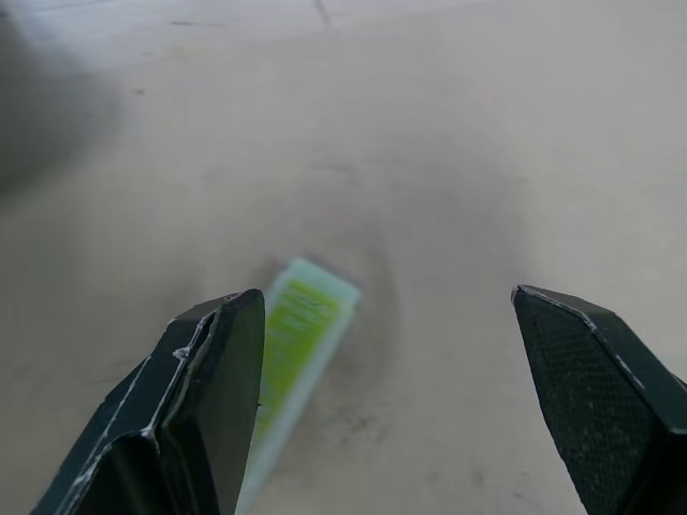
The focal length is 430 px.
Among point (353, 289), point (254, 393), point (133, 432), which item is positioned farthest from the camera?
point (353, 289)

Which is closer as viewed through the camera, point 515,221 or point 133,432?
point 133,432

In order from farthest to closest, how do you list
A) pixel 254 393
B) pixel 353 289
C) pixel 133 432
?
pixel 353 289 > pixel 254 393 > pixel 133 432

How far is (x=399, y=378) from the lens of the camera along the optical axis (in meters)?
0.12

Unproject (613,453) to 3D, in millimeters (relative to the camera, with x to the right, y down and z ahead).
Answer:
(42, 30, 64)

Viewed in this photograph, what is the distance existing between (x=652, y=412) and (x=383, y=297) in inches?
3.01

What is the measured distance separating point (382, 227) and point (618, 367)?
83 millimetres

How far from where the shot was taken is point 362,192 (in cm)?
14.1

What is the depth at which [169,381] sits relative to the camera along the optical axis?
61mm

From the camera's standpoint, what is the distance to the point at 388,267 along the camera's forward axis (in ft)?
0.43

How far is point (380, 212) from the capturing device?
5.48 inches

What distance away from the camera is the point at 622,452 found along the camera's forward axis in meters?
0.06

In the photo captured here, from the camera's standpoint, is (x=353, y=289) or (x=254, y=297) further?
(x=353, y=289)

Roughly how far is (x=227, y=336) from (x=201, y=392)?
0.042 ft

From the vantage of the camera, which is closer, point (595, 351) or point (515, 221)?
point (595, 351)

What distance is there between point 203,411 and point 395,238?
8.9cm

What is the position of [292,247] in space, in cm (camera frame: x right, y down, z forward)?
(-1.4, -0.3, 13.0)

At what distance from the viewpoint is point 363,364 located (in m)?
0.12

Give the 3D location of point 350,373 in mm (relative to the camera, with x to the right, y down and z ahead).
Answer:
(4, 32, 116)

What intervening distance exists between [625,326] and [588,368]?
1.0 cm

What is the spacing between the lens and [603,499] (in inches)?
2.62

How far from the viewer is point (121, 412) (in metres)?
0.06

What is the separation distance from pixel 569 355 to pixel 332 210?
0.08m
